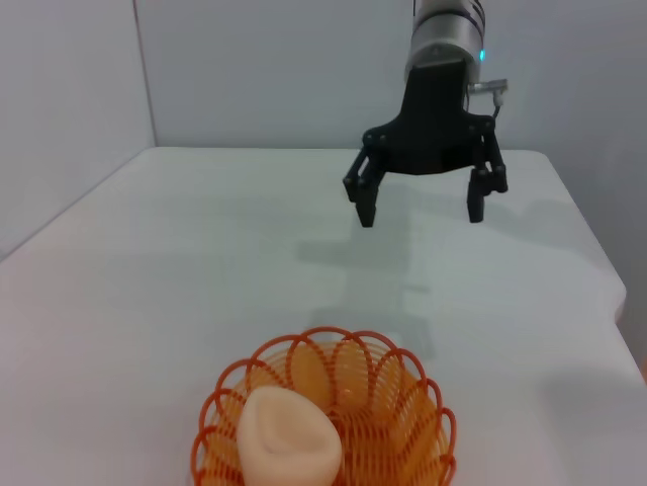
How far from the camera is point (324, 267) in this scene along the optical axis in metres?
0.59

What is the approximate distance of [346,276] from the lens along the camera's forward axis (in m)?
0.57

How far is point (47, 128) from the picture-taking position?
66.2 cm

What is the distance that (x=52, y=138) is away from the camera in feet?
2.21

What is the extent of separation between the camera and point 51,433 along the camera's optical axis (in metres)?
0.40

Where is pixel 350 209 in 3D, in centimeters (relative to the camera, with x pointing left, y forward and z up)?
(-3.9, 71.0, 4.2)

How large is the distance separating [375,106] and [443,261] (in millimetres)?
342

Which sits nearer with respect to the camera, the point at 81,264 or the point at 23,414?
the point at 23,414

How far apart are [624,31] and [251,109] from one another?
1.609ft

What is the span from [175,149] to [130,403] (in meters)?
0.57

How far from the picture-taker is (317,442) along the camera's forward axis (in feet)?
1.04

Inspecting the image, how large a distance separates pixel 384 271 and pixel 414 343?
114mm

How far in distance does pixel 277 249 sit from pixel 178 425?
0.828ft

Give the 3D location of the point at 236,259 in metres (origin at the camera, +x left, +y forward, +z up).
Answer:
(0.080, 0.607, -0.014)

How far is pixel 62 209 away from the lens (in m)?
0.71

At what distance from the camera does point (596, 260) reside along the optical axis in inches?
23.01

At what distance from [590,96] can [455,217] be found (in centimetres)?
28.5

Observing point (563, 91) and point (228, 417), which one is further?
point (563, 91)

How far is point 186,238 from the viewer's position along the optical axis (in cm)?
65.2

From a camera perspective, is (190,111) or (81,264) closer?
(81,264)

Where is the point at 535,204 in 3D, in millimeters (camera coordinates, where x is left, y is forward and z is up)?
(-248, 704, 48)

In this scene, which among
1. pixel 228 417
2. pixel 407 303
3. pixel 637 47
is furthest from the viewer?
pixel 637 47

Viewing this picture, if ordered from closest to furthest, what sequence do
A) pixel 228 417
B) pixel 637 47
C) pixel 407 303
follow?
1. pixel 228 417
2. pixel 407 303
3. pixel 637 47
